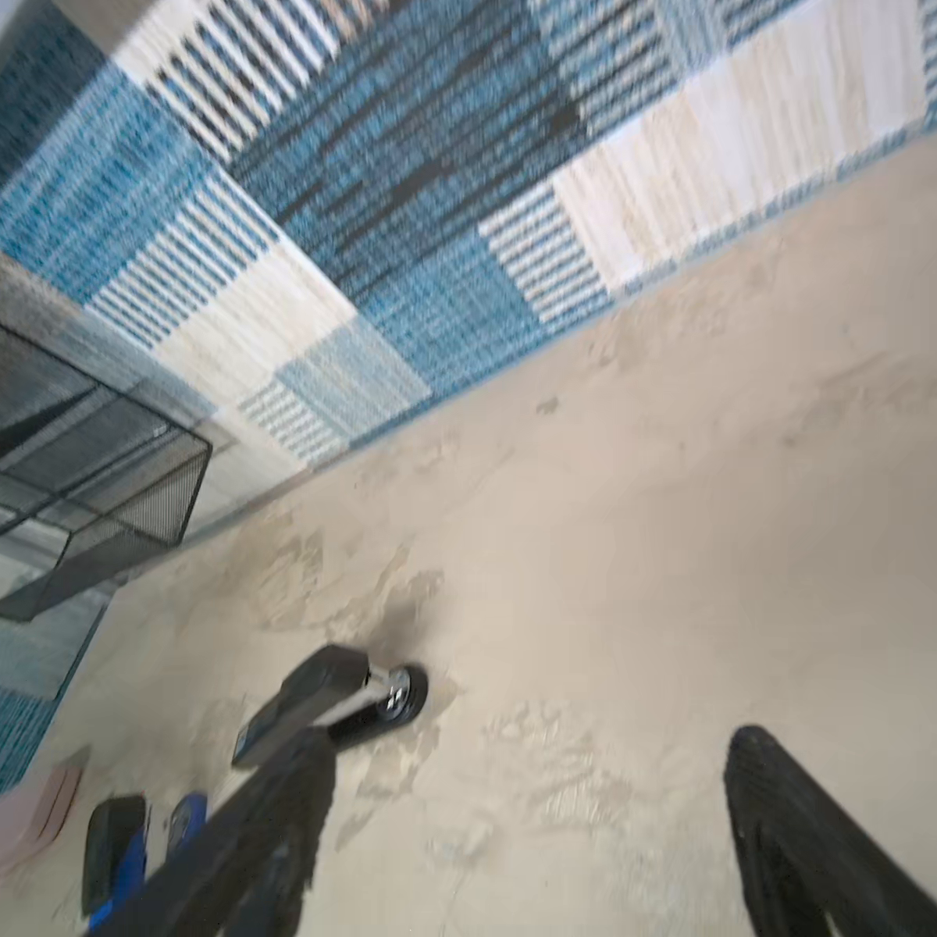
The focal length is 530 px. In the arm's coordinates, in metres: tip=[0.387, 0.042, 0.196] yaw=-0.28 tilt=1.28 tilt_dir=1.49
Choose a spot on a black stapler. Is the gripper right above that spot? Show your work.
Black stapler: at (328, 701)
Where the gripper would land: (776, 880)
Gap right in the picture: about -0.220 m
Gap up in the picture: about 0.091 m
Picture right, in the arm's axes = (cos(yaw), sin(yaw)) = (cos(-0.28), sin(-0.28)) = (0.961, -0.276)
Picture up, in the arm's axes = (-sin(yaw), cos(yaw)) = (0.276, 0.961)
Move = gap right * picture right + gap up * picture up = -0.220 * (0.961, -0.276) + 0.091 * (0.276, 0.961) = (-0.186, 0.148) m
Goal = tip + move = (0.387, 0.042) + (-0.186, 0.148) = (0.201, 0.190) m
Distance to move = sqrt((-0.186)^2 + 0.148^2) = 0.238 m
Lined up (within 0.02 m)? 0.238 >= 0.02, so no
